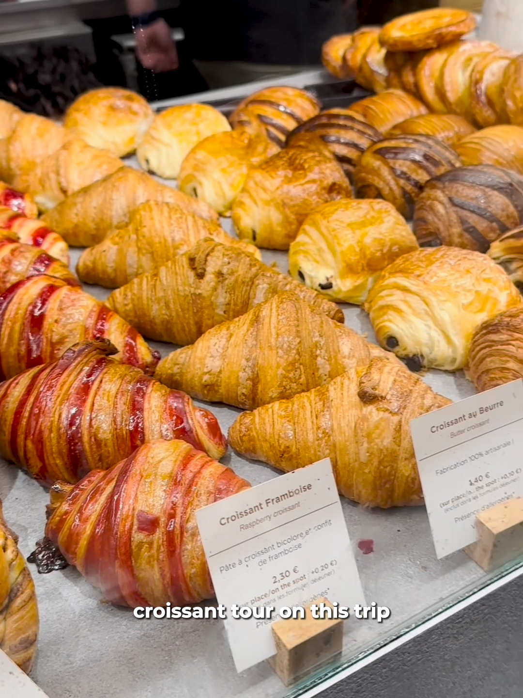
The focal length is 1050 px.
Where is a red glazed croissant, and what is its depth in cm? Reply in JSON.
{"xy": [142, 524], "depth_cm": 57.6}
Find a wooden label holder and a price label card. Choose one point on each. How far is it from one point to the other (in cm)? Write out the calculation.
Wooden label holder: pixel (305, 644), depth: about 54.5 cm
Price label card: pixel (277, 555), depth: about 54.6 cm
Gap across the image: about 4.8 cm
Depth gap = 54.6 - 54.5 = 0.1 cm
Distance = sqrt(gap across the image^2 + depth gap^2) = sqrt(4.8^2 + 0.1^2) = 4.8 cm
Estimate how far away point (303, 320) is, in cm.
69.7
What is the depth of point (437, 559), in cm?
61.7
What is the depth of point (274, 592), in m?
0.55
